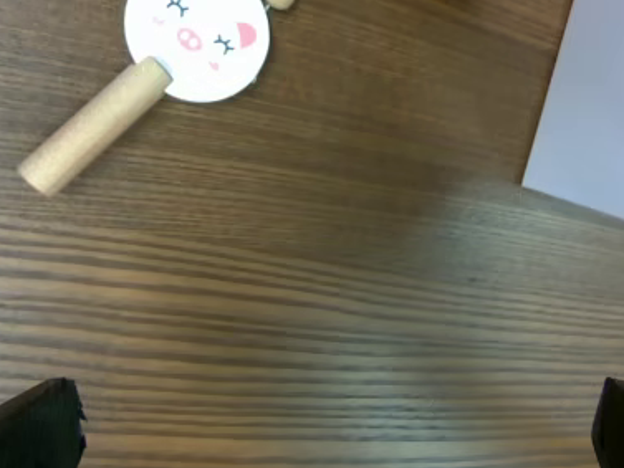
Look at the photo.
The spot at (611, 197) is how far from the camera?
~20.8 cm.
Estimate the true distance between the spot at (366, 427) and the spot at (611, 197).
~16.5 cm.
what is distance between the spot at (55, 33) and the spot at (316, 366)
~17.7 cm.
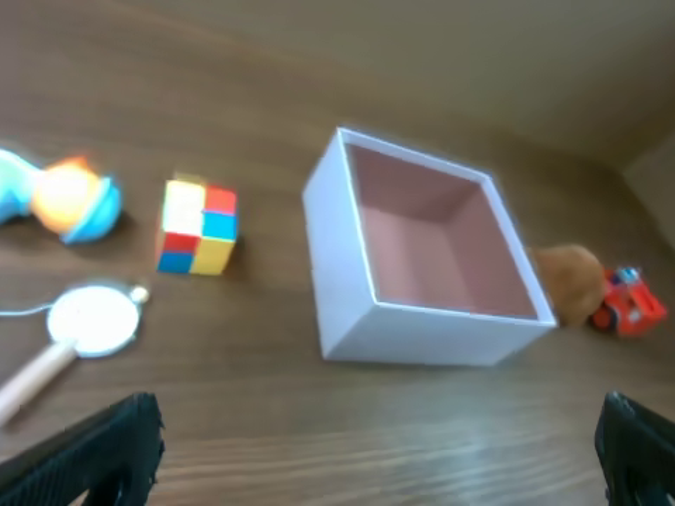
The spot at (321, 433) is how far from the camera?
~33.7 cm.
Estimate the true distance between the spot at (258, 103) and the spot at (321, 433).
~37.9 cm.
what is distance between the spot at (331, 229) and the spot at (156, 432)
~29.9 cm.
